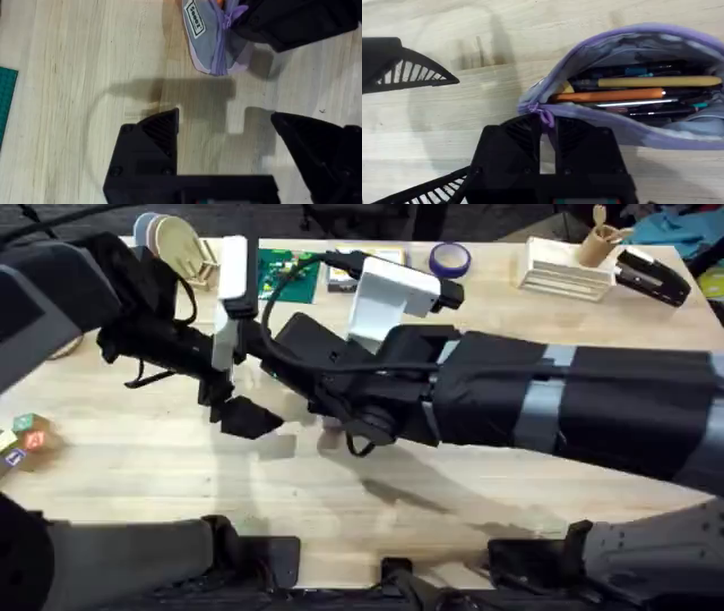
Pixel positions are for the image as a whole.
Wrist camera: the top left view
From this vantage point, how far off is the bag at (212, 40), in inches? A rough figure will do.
9
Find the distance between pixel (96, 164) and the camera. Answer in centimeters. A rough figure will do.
28
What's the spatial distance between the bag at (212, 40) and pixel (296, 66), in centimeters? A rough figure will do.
13
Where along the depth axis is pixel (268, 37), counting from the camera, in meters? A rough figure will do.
0.15
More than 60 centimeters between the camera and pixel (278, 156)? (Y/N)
N
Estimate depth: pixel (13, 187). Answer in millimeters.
278
